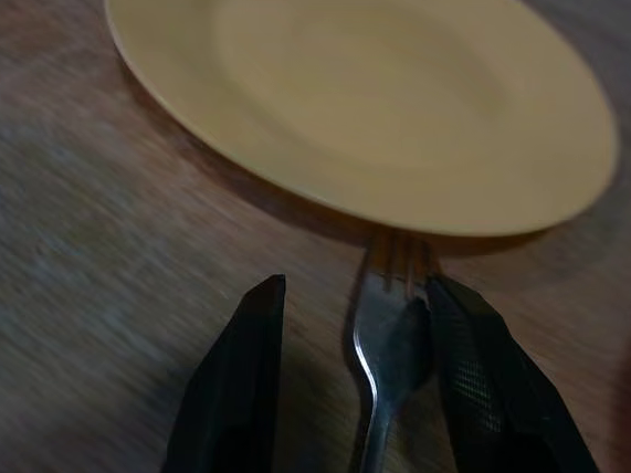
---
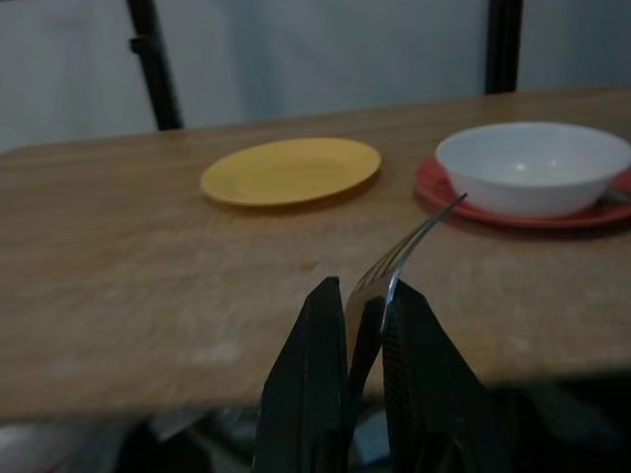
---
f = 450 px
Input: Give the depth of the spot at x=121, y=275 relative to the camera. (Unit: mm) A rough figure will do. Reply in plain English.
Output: Its depth is about 339 mm.
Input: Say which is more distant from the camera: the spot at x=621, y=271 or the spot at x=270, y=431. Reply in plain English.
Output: The spot at x=621, y=271.
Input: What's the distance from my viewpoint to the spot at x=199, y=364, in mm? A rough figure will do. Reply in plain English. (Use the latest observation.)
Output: About 239 mm.
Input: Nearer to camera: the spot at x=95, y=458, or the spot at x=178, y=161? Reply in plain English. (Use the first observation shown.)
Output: Looks like the spot at x=95, y=458.
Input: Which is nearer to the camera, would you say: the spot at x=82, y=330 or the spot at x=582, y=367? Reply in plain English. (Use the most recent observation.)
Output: That's the spot at x=582, y=367.
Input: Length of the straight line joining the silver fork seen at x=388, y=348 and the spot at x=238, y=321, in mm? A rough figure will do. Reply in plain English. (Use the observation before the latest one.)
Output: About 44 mm apart.
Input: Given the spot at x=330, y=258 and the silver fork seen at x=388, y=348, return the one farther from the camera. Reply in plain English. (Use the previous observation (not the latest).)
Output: The spot at x=330, y=258 is further away.
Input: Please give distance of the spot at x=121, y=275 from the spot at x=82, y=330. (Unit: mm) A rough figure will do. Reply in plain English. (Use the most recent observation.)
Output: Around 68 mm.
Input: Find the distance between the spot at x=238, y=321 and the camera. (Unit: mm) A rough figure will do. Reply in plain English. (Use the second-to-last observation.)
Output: It's 86 mm away.
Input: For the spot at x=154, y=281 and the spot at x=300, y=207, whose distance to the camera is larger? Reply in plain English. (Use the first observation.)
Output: The more distant is the spot at x=300, y=207.
